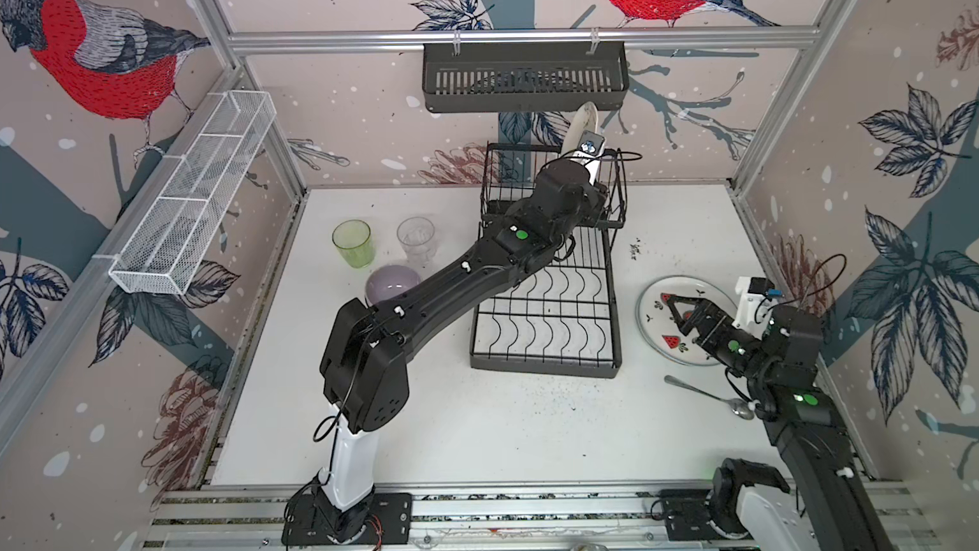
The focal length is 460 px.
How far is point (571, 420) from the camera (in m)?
0.852
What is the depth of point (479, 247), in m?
0.585
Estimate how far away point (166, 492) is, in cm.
78.3
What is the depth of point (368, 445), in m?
0.574
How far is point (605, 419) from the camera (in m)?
0.852
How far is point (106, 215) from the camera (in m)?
0.689
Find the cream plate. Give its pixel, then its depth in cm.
(586, 114), 87.0 cm
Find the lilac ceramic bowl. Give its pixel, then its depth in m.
(380, 287), 0.941 m
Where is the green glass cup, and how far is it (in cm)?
(352, 237), 102.7 cm
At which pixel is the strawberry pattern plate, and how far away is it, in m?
(656, 319), 0.963 m
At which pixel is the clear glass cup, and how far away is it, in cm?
(417, 235), 108.9 cm
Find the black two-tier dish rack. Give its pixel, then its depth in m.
(563, 319), 0.961 m
